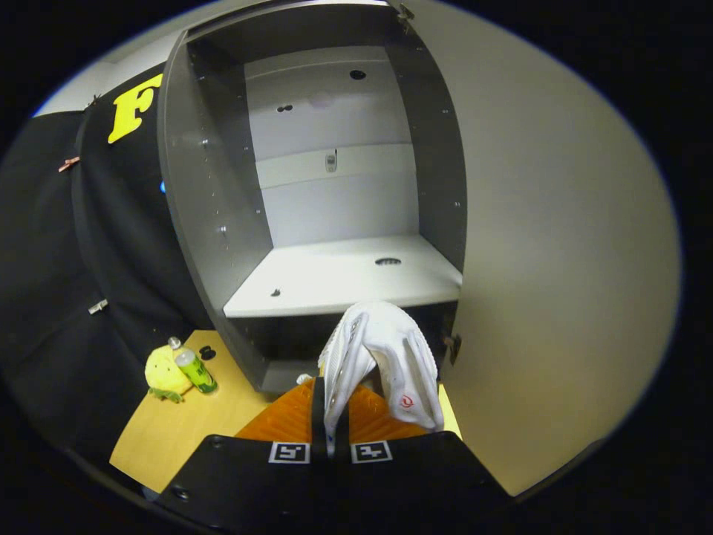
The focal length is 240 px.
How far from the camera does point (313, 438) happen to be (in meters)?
0.073

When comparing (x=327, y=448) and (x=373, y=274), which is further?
(x=373, y=274)

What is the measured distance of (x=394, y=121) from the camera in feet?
1.472

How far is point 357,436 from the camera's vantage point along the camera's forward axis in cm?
7.5

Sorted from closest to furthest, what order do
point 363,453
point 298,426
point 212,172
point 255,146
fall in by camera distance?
point 363,453 → point 298,426 → point 212,172 → point 255,146

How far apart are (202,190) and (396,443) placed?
14.46 inches

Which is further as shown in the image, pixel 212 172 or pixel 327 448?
pixel 212 172

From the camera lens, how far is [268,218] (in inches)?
20.75

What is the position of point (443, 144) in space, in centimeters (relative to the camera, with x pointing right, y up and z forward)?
(14.4, 22.4, 32.4)

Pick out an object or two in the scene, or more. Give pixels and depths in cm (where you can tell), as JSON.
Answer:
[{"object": "small green bottle", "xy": [196, 368], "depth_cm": 36.8}, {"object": "wooden tabletop", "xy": [199, 423], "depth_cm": 31.7}, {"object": "grey shoe cabinet", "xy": [207, 193], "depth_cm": 28.7}, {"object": "yellow plush toy", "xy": [165, 374], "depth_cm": 35.9}, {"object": "open door", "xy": [555, 245]}, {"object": "white shoe", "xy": [388, 357]}]

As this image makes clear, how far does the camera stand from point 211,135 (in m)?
0.285

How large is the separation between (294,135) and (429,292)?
1.504 feet

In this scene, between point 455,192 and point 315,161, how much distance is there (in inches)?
12.24

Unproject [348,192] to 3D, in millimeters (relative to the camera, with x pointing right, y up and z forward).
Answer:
(-14, 192, 516)

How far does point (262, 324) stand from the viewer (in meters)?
0.420

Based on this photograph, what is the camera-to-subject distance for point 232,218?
0.360 metres

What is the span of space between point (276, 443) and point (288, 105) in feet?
2.043

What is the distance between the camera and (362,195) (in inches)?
20.48
